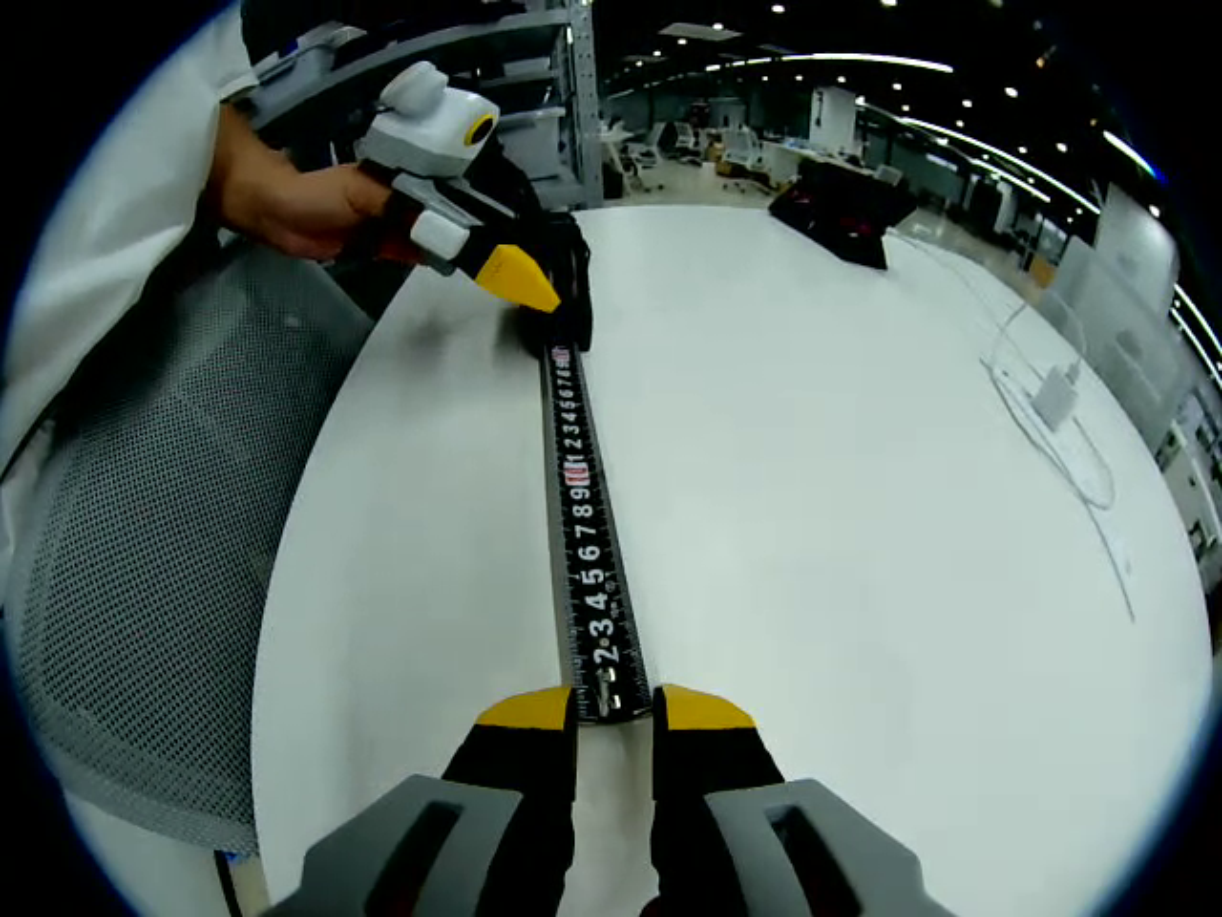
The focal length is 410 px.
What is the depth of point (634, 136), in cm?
354.3
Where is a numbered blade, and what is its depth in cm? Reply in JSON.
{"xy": [592, 583], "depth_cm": 14.2}
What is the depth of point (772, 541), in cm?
16.3
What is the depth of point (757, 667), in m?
0.13
